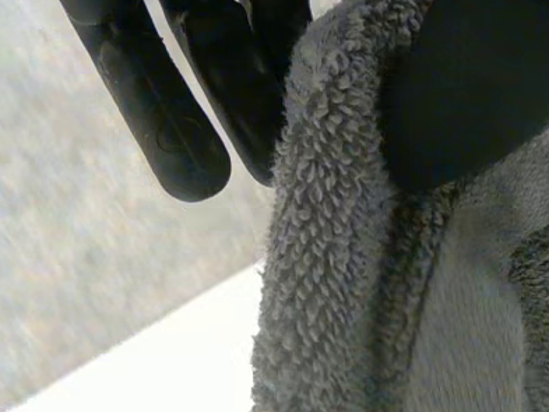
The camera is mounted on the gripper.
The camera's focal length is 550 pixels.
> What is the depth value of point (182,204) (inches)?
24.5 in
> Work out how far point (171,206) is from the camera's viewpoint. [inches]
24.4 in
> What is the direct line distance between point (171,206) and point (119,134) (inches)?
3.6 in
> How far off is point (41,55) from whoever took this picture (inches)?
22.2 in
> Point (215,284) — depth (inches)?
25.3 in
